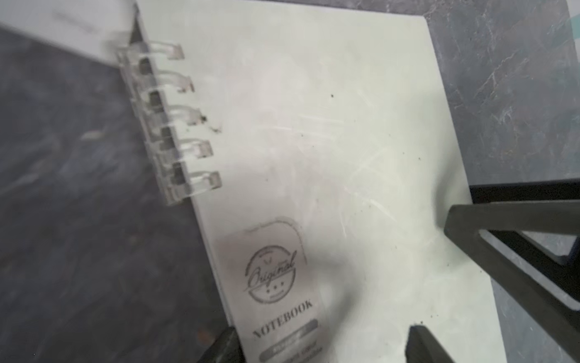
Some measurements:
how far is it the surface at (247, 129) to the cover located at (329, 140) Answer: 0.036 metres or so.
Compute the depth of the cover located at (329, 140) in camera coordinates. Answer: Close to 0.119 metres.
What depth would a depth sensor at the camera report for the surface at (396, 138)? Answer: I'd estimate 0.139 metres.
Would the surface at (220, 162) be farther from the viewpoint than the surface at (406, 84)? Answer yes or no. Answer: No.
